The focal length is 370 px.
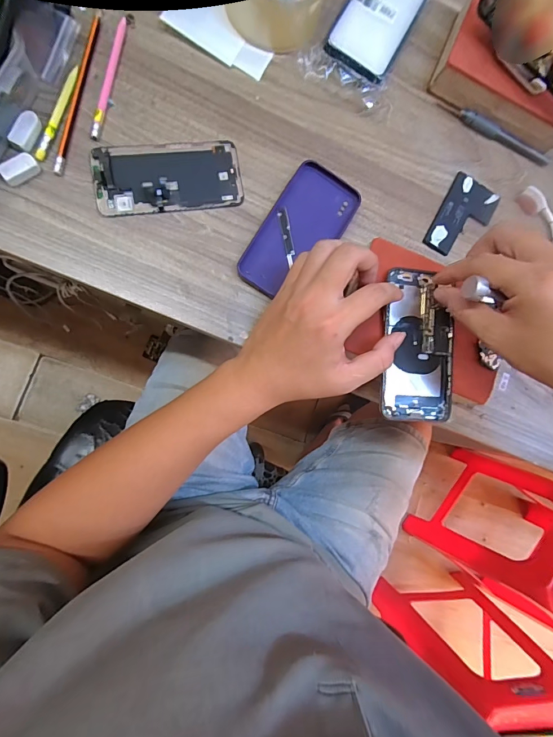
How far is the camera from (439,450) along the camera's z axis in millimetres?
1189

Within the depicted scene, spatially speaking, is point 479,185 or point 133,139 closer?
point 133,139

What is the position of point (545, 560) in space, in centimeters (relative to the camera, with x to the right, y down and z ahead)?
(54.7, 39.0, 76.4)

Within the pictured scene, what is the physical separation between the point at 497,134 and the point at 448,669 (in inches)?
39.15

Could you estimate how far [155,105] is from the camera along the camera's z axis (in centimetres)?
36.5

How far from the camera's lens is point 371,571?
52.7 centimetres

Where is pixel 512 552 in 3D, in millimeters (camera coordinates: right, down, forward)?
(737, 576, 1175)

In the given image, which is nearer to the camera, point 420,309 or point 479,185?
point 420,309

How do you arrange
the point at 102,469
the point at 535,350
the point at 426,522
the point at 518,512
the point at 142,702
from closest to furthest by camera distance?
1. the point at 142,702
2. the point at 535,350
3. the point at 102,469
4. the point at 426,522
5. the point at 518,512

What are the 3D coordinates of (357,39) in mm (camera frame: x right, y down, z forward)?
(86, -351, 394)

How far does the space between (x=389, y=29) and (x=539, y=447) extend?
485mm

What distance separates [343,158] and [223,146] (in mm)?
127

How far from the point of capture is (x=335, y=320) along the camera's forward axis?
288mm

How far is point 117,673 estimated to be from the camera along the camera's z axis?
0.189 metres

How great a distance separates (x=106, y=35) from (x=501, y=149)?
1.429ft

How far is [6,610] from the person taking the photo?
20.9 centimetres

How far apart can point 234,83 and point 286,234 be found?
0.168m

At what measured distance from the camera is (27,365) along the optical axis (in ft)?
3.216

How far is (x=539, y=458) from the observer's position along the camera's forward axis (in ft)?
1.347

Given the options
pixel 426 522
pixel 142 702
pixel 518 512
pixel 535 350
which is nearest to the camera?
pixel 142 702

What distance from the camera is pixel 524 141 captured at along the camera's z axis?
426 millimetres

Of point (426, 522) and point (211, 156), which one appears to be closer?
point (211, 156)
